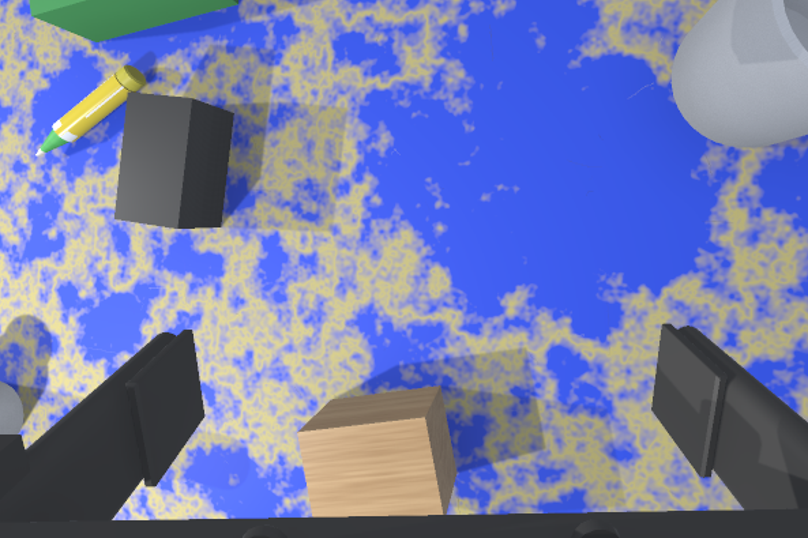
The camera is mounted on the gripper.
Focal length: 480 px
Relative move from jaws to the block at [379, 455]? (Unit: inches)
=> 0.9 in to the left, 4.1 in down, 3.8 in forward.
Relative move from jaws to the marker at [93, 108]? (Unit: inches)
=> 7.8 in to the left, 2.1 in up, 7.9 in forward.
Relative move from jaws to the surface at [307, 194]? (Unit: inches)
=> 2.7 in to the left, 0.2 in up, 7.0 in forward.
